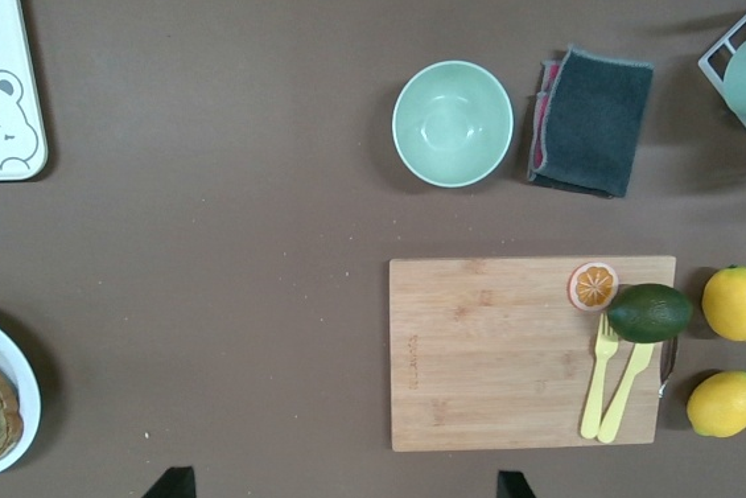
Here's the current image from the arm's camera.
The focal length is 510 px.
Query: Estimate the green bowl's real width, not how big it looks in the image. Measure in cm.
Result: 11.9 centimeters.
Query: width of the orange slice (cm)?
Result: 5.5 centimeters.
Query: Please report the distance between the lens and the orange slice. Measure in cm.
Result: 57.9 centimeters.
